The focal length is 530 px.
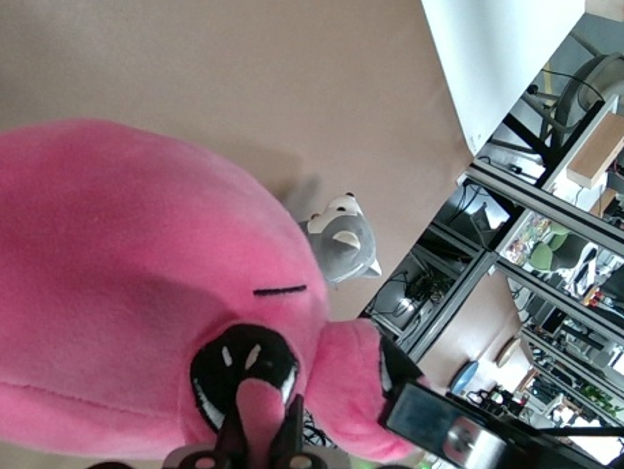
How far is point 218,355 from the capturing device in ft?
0.522

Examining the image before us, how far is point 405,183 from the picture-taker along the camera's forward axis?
102.3 cm

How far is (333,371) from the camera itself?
208 millimetres

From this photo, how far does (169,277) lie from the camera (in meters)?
0.172

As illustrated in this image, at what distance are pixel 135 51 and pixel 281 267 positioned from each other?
0.416m

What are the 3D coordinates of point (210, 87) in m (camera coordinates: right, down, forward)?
(-0.117, -0.168, 0.605)

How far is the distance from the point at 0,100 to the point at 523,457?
479 millimetres

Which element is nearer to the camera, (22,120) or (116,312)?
(116,312)

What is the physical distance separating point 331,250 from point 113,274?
590 millimetres

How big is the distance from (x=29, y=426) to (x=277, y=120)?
588 mm

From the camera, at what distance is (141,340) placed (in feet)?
0.542

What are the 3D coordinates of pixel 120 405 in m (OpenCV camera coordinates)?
(-0.059, 0.053, 0.160)

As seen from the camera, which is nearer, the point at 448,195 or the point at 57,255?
the point at 57,255

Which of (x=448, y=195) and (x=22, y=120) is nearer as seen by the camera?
(x=22, y=120)

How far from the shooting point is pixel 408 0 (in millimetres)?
767

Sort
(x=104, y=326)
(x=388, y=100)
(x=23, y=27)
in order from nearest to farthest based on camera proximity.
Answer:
1. (x=104, y=326)
2. (x=23, y=27)
3. (x=388, y=100)

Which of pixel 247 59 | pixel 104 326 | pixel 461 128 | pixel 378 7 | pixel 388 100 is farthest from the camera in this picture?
pixel 461 128

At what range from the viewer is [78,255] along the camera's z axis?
16.7 centimetres

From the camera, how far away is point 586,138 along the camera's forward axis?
5.722 feet

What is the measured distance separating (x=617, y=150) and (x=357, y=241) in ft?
4.531

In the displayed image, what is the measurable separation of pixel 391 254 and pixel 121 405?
39.25 inches

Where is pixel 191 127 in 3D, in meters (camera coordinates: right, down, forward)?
(-0.141, -0.124, 0.613)

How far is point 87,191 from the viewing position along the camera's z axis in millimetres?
174
